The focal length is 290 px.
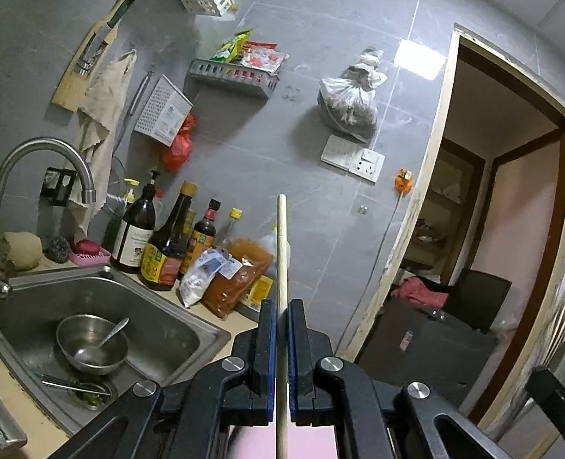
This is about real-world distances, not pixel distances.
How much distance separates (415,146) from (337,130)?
242 millimetres

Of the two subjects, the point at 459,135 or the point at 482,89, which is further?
the point at 459,135

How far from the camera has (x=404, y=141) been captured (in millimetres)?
756

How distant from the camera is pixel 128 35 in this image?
451mm

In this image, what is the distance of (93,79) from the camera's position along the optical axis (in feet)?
1.406

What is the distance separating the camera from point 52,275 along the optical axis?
1.362 feet

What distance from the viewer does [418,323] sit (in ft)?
3.724

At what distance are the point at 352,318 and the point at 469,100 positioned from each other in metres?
1.860

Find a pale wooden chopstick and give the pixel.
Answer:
(282, 275)

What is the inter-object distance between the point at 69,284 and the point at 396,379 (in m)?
1.266

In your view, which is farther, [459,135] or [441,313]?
[459,135]

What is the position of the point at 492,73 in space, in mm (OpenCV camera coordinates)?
(885, -662, 811)

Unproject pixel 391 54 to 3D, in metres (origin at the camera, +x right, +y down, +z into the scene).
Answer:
(0.364, -0.582, 0.760)

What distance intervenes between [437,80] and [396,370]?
120.0 cm

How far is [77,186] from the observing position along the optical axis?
478 mm

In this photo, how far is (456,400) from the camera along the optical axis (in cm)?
102.9

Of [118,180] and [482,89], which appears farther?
[482,89]

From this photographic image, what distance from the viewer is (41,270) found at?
0.398 meters
